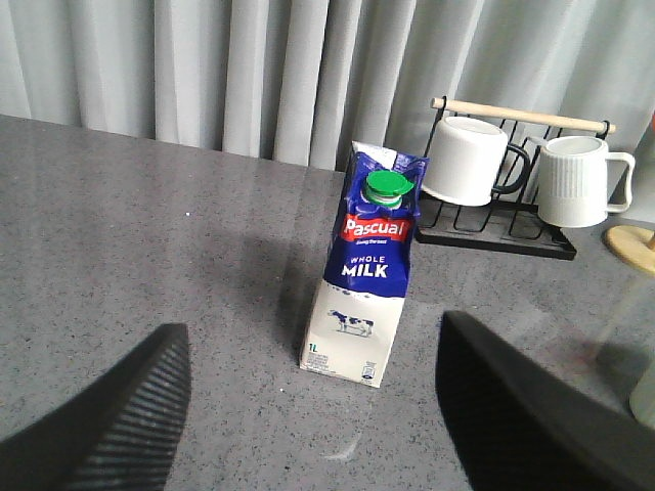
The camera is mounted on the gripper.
<question>width of the cup at pixel (469, 147), in mm? Leave out the unit.</question>
<answer>129</answer>
